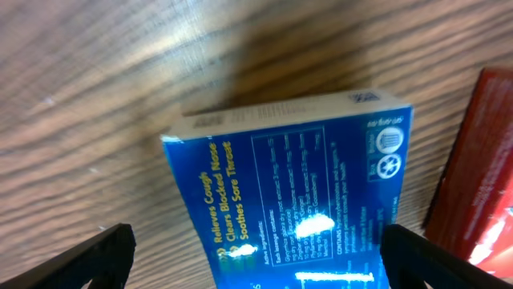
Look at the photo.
Prompt: Please report the distance between the fingertips and the red box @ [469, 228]. Tell me briefly.
Response: Approximately 96 millimetres.

